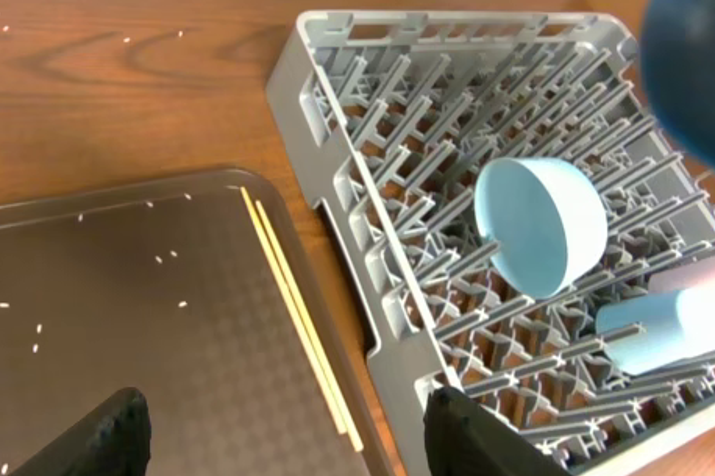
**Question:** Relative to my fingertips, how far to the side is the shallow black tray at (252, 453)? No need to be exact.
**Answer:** 28mm left.

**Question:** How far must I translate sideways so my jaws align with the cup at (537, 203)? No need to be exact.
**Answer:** 188mm right.

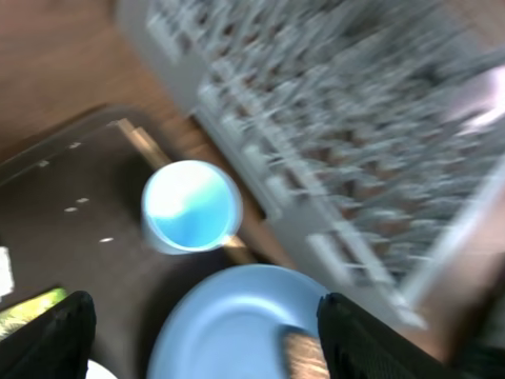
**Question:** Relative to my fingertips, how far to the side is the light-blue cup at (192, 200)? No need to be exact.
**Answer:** 17mm left.

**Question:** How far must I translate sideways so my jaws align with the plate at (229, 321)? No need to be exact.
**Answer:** 20mm right.

